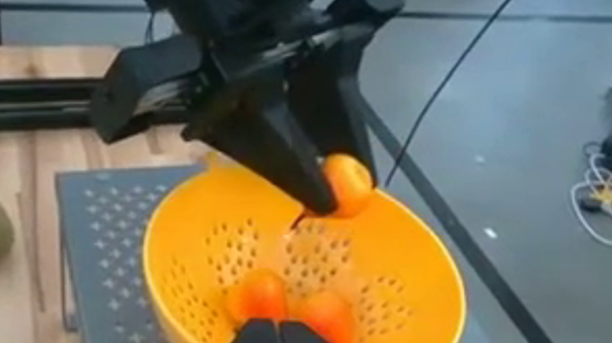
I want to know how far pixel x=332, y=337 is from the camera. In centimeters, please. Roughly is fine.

34 centimeters

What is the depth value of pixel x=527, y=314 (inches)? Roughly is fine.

76 inches

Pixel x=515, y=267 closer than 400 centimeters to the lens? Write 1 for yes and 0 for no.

1

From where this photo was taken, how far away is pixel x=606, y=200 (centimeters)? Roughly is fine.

248 centimeters

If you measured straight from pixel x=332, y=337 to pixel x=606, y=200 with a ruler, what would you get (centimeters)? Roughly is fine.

236 centimeters

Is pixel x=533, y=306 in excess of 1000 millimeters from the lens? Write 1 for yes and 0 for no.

1

